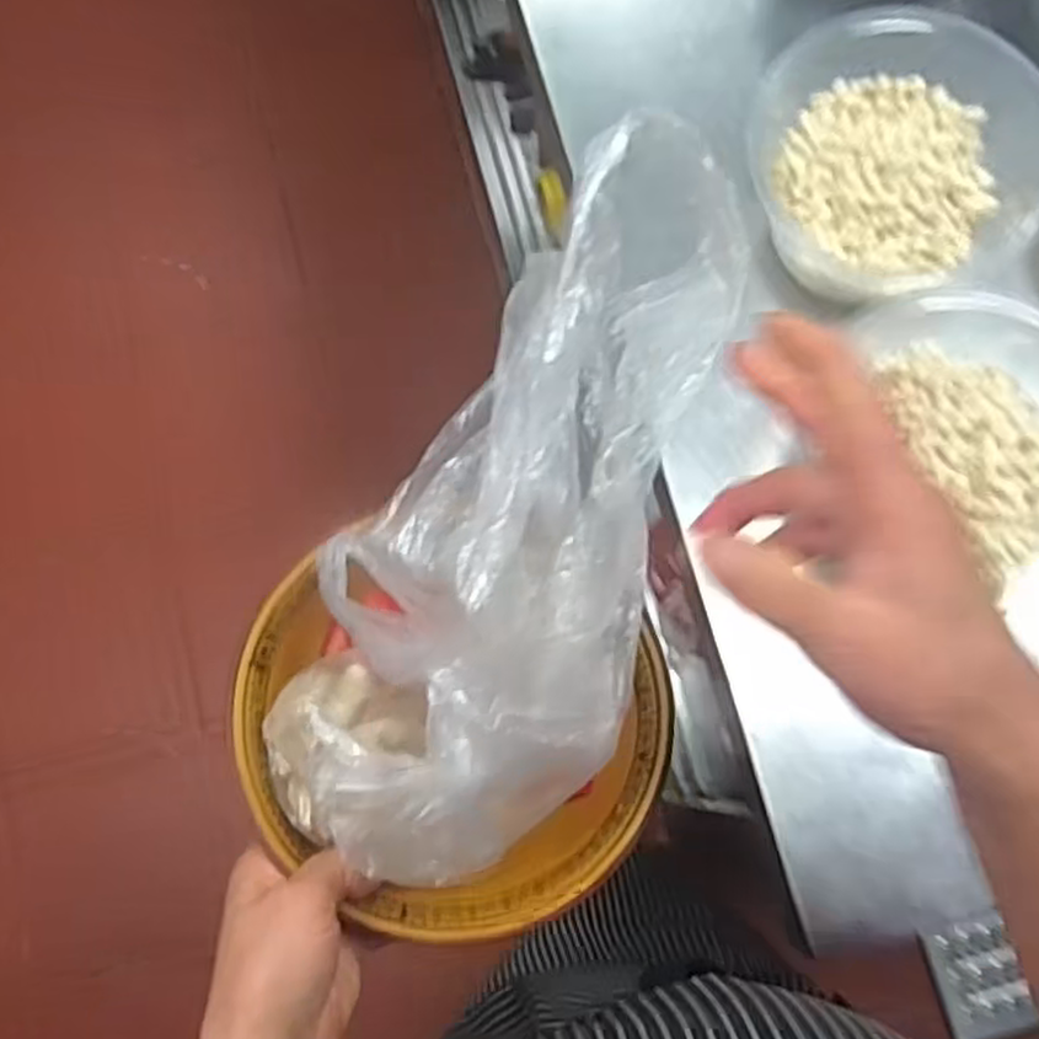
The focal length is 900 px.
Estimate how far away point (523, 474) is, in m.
0.271
